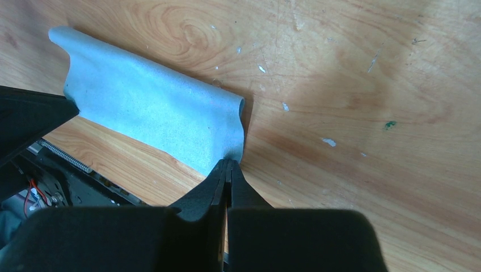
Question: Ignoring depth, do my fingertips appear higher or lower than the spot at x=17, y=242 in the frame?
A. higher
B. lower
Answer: A. higher

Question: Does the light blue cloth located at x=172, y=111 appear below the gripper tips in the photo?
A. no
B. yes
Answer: A. no

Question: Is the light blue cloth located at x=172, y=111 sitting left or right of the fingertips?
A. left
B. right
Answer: A. left

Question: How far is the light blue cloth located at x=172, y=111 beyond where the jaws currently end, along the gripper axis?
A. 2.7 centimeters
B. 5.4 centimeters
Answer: A. 2.7 centimeters

